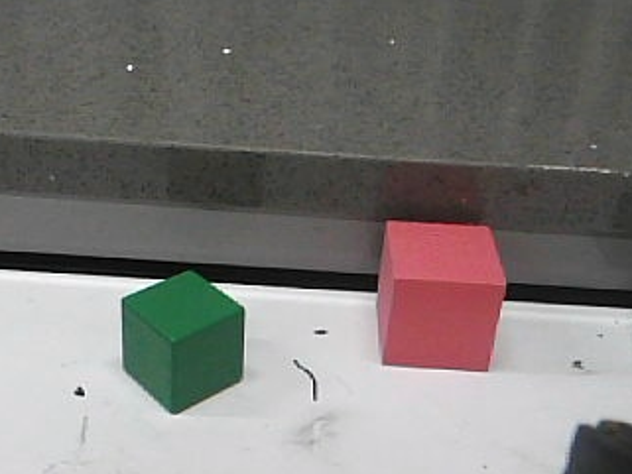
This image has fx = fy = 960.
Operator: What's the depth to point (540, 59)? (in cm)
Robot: 70.3 cm.
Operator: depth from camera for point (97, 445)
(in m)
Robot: It's roughly 0.472 m from the lens.
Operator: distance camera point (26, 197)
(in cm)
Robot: Close to 57.3 cm.
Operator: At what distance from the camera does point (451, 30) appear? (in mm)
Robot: It's about 742 mm away.
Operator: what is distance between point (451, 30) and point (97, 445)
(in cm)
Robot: Around 43.0 cm, point to point.
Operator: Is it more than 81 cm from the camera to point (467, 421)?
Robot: no
